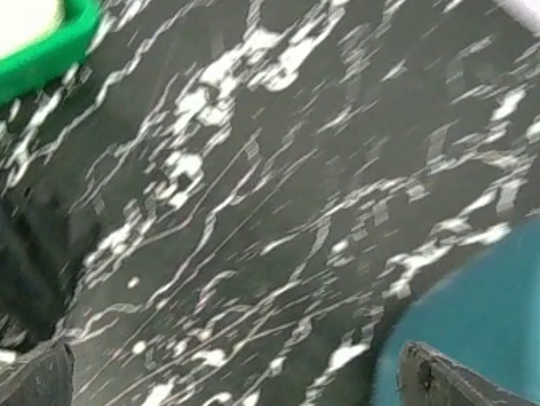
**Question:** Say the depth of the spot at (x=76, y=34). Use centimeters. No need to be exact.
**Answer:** ~46cm

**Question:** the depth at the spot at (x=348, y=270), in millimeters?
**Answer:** ~494mm

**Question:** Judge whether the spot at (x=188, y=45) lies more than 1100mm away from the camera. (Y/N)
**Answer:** N

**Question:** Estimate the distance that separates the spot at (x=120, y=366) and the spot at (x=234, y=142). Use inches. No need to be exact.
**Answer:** ~8in

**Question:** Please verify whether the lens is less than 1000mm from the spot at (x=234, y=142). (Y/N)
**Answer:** Y

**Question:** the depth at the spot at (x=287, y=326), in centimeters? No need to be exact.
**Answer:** ~47cm

